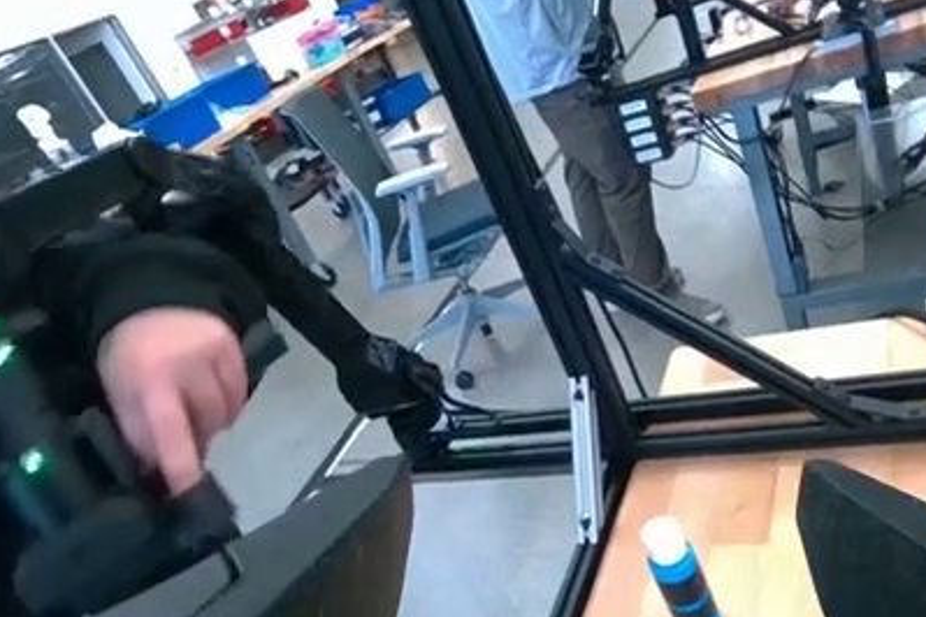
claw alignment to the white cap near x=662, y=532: 7.2 cm right, 23.9 cm down
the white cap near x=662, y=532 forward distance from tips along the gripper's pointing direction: 35.4 cm
